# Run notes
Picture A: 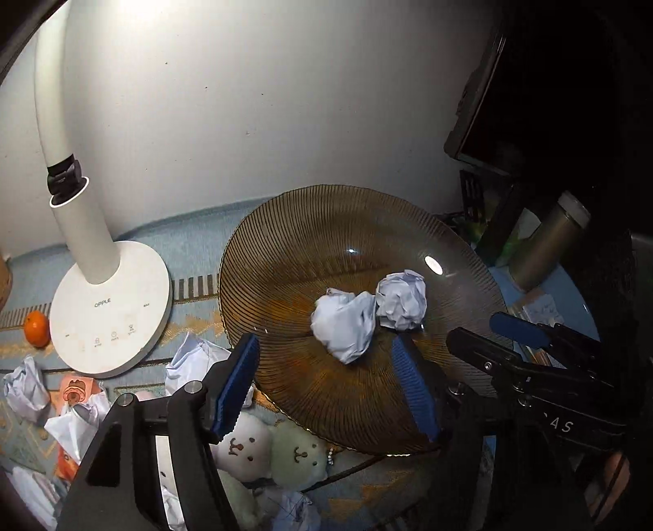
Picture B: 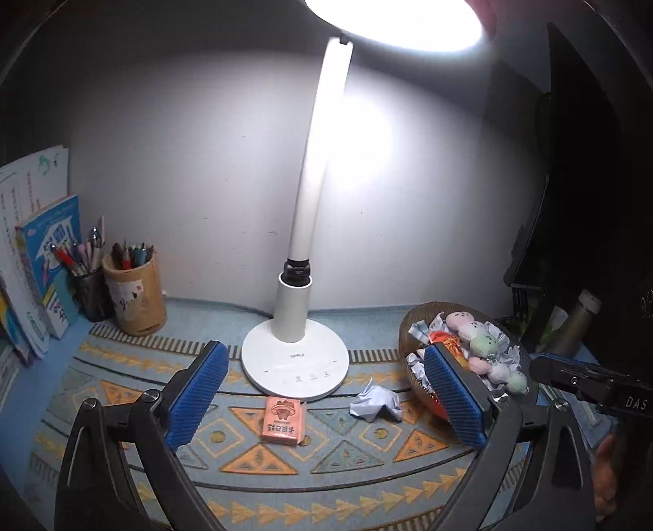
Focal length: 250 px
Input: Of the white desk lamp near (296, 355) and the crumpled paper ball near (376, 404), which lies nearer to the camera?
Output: The crumpled paper ball, by the look of it.
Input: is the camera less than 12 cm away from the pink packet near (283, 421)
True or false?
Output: False.
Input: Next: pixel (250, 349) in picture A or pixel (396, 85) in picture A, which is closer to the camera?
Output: Pixel (250, 349) in picture A, I think.
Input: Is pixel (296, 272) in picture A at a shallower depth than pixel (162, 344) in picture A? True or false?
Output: False.
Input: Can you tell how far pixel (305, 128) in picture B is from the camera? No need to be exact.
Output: 30 cm from the camera.
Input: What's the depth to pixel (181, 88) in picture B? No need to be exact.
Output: About 24 cm.
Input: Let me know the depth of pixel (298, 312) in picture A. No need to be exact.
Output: Looks like 24 cm.
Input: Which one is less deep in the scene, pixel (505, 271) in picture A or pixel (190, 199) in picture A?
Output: That's pixel (190, 199) in picture A.
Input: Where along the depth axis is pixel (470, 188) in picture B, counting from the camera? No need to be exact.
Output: 37 cm, roughly.
